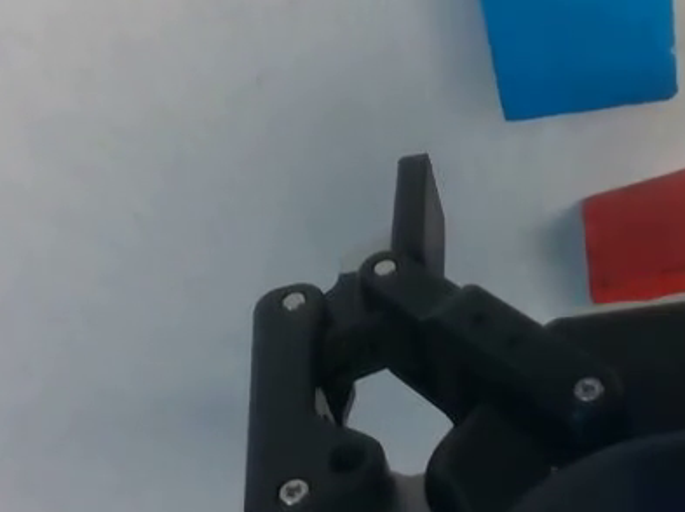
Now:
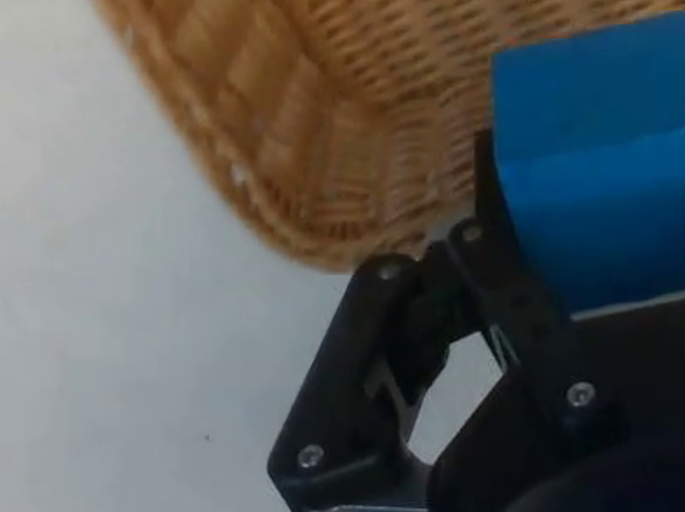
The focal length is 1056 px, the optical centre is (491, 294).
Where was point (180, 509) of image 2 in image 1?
out of view
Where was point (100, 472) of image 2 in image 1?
out of view
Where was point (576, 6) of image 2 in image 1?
out of view
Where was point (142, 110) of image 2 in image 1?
out of view
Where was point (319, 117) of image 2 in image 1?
out of view
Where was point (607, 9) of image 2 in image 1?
out of view
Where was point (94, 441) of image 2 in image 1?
out of view
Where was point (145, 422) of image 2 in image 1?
out of view
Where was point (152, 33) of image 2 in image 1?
out of view
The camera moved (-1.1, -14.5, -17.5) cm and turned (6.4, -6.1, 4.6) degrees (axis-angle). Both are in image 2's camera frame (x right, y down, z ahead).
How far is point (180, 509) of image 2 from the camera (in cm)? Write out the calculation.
Same point in image 1: out of view, so can't triangulate
Estimated depth ≈ 52.8 cm
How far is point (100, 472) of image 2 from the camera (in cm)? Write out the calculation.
Same point in image 1: out of view, so can't triangulate
Estimated depth ≈ 51.3 cm
